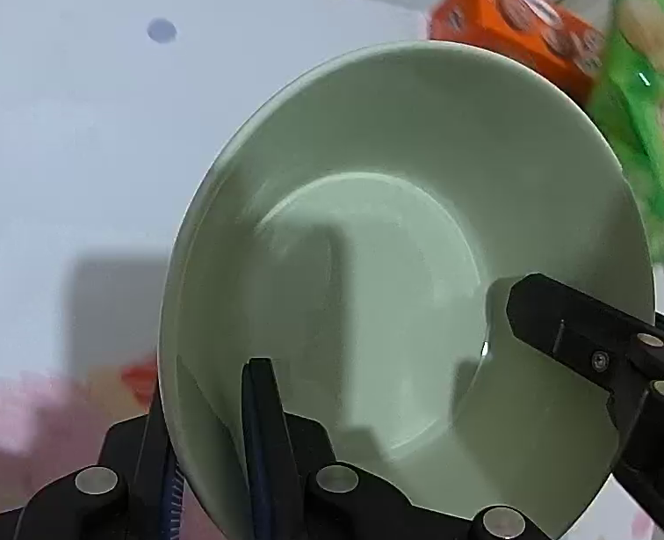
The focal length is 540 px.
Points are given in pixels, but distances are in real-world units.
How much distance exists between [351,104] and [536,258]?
7.1 centimetres

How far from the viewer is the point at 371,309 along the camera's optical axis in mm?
155

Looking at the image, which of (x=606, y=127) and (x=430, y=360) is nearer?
(x=430, y=360)

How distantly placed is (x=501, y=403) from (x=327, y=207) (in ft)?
0.254

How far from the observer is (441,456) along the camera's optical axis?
15.4 centimetres

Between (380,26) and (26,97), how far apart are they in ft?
0.674

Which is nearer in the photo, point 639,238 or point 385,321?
point 639,238

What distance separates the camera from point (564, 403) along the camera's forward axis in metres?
0.138

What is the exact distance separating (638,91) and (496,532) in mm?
250

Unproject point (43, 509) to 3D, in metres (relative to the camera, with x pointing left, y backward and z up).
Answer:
(0.040, -0.064, -0.036)

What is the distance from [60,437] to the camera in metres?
0.207

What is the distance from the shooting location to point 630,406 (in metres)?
0.096

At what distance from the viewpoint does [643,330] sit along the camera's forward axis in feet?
0.371

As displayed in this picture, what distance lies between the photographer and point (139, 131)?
24.0 cm

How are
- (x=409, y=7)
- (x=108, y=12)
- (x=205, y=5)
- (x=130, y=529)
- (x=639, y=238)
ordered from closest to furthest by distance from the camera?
1. (x=130, y=529)
2. (x=639, y=238)
3. (x=108, y=12)
4. (x=205, y=5)
5. (x=409, y=7)

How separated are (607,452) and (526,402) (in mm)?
32

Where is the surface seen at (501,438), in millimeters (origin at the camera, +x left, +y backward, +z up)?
(-51, -147, -48)

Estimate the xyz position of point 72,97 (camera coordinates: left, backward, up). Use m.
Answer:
(0.123, -0.230, 0.084)

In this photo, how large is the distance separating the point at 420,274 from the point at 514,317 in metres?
0.031

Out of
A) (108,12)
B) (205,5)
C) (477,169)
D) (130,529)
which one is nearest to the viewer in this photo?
(130,529)

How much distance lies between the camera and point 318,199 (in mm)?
149

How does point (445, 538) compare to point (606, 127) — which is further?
point (606, 127)

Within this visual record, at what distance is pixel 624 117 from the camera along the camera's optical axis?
0.249 metres
